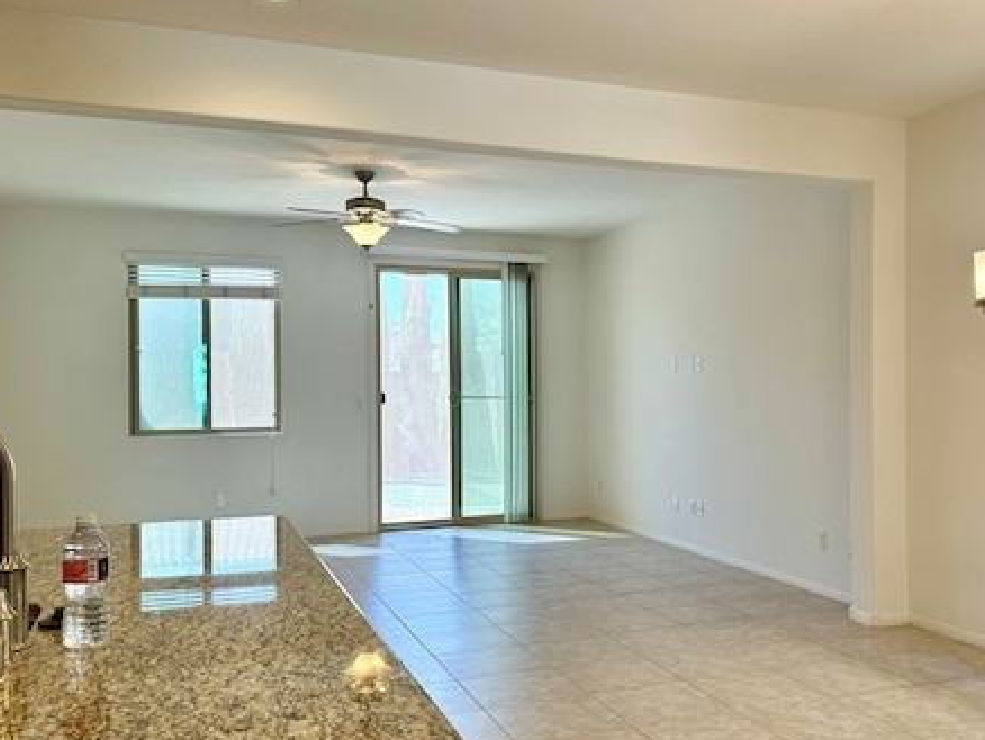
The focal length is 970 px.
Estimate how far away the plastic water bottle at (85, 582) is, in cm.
153.6
